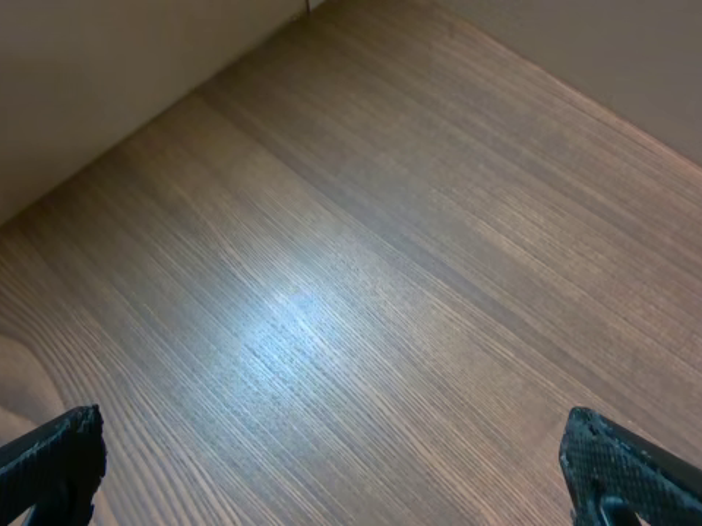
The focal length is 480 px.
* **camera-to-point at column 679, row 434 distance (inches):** 14
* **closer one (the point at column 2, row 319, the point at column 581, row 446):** point at column 581, row 446
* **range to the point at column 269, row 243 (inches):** 17
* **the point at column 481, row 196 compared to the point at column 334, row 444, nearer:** point at column 334, row 444
